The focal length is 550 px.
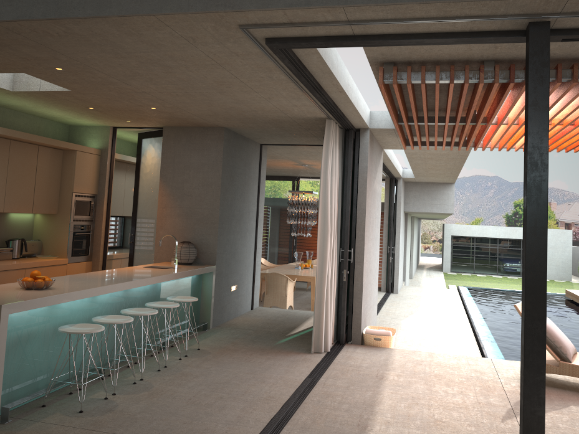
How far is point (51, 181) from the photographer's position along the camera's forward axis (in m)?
7.95

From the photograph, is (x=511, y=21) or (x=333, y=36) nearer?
(x=511, y=21)

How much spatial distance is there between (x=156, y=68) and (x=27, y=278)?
2.19 m

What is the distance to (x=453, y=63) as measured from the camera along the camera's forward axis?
14.2 feet

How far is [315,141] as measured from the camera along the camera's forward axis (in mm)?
9208

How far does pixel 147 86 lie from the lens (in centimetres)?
573

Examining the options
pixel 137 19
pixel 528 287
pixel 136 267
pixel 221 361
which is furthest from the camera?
pixel 136 267

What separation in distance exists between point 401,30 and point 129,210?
744cm

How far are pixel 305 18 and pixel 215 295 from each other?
17.7ft

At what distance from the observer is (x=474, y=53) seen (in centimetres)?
403

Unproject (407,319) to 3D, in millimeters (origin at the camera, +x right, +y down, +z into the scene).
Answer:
(2458, 2110, 11578)

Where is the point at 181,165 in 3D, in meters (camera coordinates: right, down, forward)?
(-1.64, -0.78, 8.32)

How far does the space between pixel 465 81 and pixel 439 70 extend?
0.22 m

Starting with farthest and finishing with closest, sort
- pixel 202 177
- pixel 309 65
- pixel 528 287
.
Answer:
pixel 202 177
pixel 309 65
pixel 528 287

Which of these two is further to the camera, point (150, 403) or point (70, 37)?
point (150, 403)

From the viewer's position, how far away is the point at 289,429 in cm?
449

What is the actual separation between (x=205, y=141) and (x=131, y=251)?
7.69ft

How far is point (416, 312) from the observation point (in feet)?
41.1

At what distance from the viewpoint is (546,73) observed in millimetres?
3323

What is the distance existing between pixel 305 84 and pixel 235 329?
4272 millimetres

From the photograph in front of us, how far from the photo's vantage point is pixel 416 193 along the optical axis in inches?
664

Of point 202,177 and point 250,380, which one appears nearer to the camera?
point 250,380

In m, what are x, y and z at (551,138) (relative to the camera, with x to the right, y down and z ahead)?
(3.15, -0.94, 6.52)
